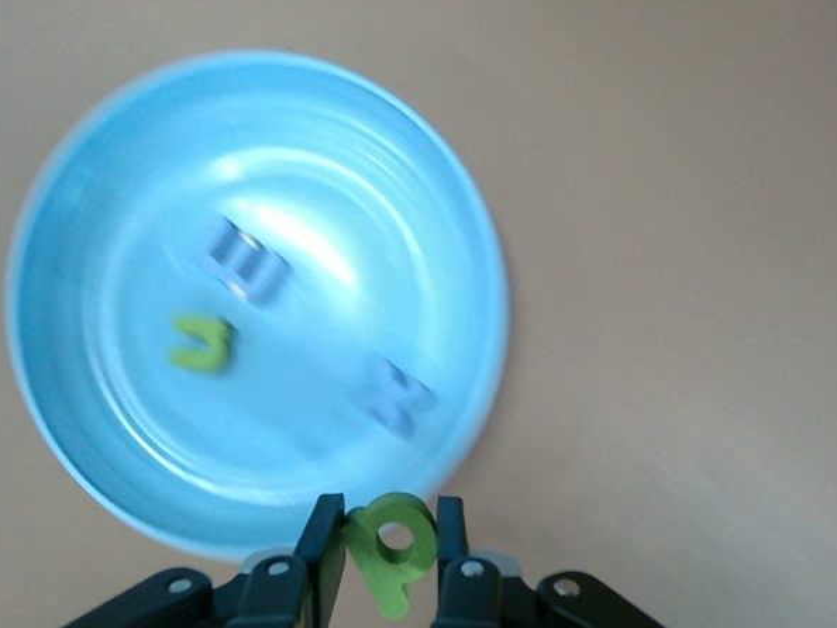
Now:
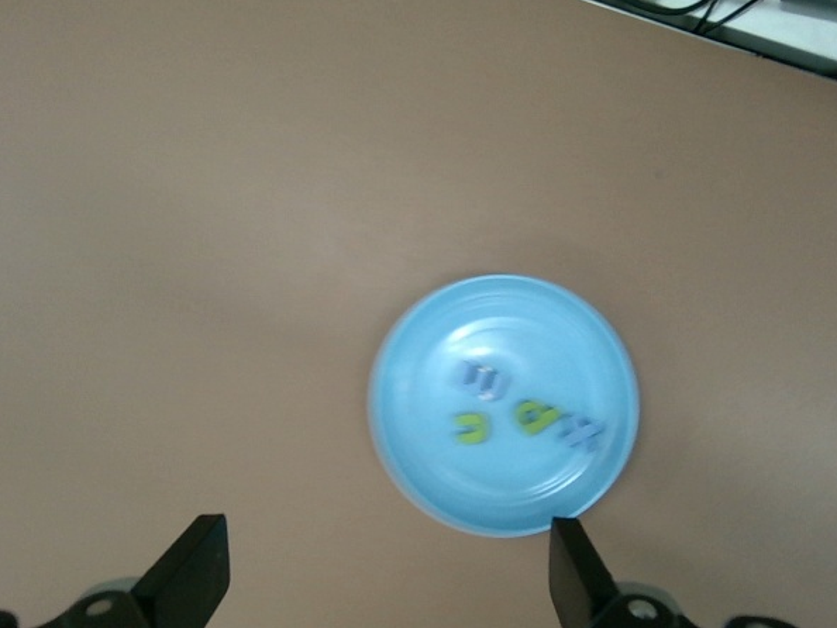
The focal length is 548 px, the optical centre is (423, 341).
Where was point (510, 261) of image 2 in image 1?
[353, 63]
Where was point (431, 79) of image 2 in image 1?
out of view
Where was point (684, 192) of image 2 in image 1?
[683, 18]
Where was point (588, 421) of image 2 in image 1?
[408, 379]
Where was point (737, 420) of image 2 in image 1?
[660, 438]
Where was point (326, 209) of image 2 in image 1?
out of view
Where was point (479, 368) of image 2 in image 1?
[242, 236]
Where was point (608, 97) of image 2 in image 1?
out of view
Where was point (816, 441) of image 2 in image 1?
[775, 503]
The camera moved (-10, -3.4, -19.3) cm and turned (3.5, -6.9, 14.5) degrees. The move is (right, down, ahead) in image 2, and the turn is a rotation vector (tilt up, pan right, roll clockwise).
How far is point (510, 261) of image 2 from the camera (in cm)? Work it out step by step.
In image 1: (353, 63)
Lens distortion: small
Corrected for the turn = (353, 63) rotated by (-3.5, 6.9, -14.5) degrees = (359, 124)
Shift in x = 359 - 510 = -151 px
Pixels from centre = 359 - 423 = -64 px
Depth = (focal length * move right - pixels from centre * move ahead) / shift = (548 * (-10) - (-64) * (-19.3)) / (-151) = (-5480 - 1235.2) / (-151) = -6715.2 / (-151) = 44.5 cm
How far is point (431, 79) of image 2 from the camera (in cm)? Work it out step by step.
In image 1: out of view, so can't triangulate
Depth by eye: about 45.4 cm
